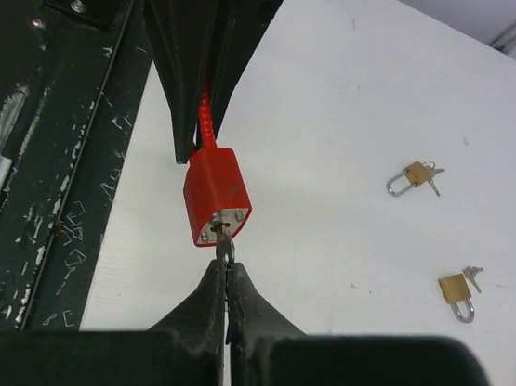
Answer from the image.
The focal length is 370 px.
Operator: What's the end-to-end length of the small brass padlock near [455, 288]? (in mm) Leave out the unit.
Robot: 60
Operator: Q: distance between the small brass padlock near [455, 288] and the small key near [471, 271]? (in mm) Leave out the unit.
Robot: 55
